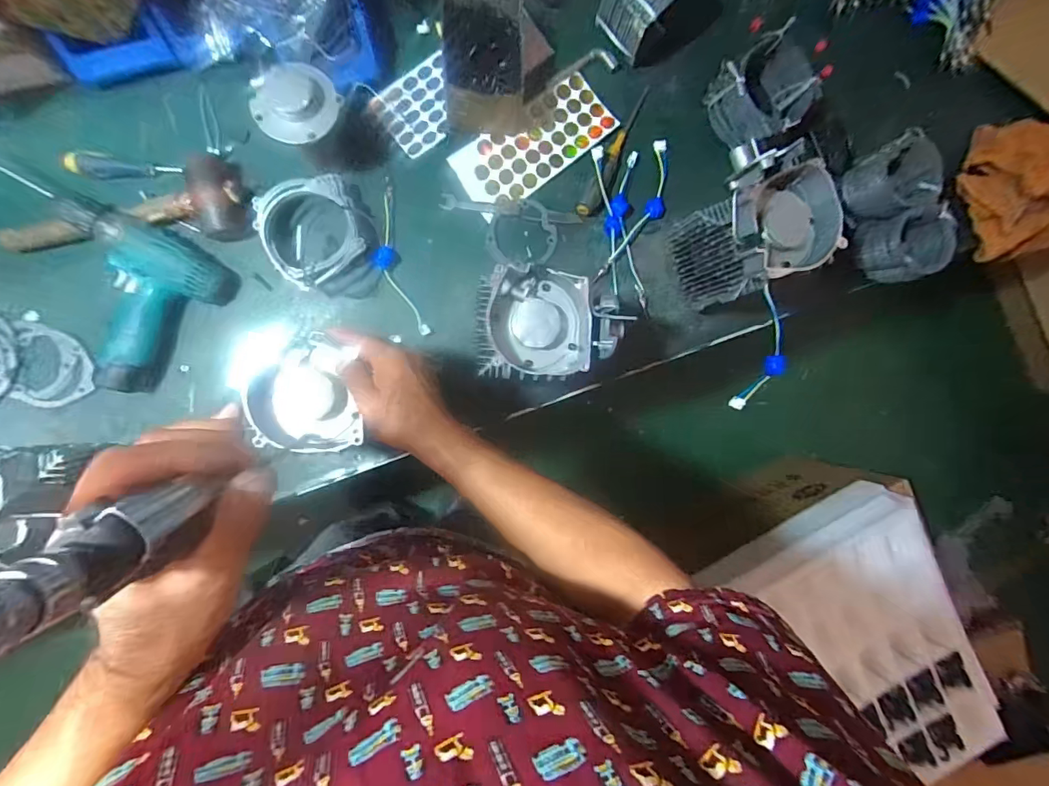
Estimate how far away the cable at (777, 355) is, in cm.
58.2
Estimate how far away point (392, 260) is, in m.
0.64
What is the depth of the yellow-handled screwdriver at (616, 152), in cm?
67.2
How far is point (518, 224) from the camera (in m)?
0.68
